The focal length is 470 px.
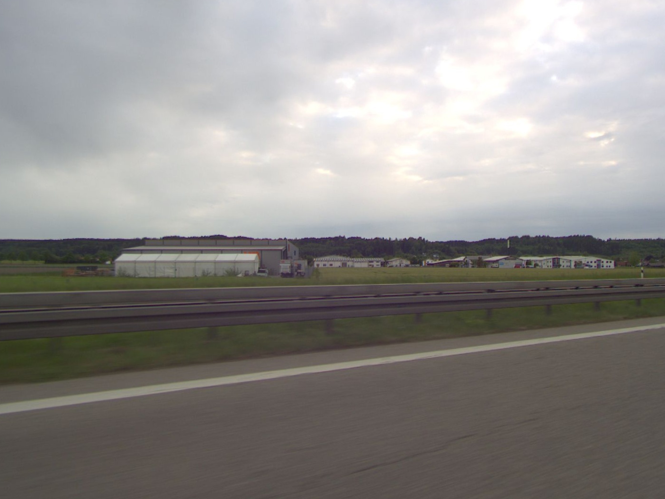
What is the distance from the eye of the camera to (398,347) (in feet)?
24.1

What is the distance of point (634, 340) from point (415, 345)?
4.12m

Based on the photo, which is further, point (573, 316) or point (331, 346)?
point (573, 316)

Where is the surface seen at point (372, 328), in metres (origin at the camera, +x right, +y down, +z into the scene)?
(0.73, 1.36, 8.40)

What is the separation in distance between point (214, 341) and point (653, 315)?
11.1 meters

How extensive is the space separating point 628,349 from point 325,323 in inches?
195

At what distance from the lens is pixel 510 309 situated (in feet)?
37.2

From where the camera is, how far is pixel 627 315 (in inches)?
448

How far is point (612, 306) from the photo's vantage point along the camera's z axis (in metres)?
12.4

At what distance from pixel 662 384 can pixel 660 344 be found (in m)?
3.07

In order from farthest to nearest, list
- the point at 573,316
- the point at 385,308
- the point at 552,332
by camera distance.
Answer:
the point at 573,316, the point at 552,332, the point at 385,308

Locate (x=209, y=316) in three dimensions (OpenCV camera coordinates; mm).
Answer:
(-1752, 921, 6648)

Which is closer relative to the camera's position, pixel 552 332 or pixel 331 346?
pixel 331 346

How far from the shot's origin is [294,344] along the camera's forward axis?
23.3 ft

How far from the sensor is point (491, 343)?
7767 mm

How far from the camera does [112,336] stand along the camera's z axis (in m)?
6.93

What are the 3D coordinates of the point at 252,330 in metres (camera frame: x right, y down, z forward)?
(-1.37, 1.33, 8.00)

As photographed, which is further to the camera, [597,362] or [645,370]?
[597,362]

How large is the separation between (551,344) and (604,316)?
4.02m

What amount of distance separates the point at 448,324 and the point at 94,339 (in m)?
6.11

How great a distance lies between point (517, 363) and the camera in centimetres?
634

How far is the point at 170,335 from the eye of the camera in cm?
713

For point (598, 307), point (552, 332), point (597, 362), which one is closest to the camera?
point (597, 362)
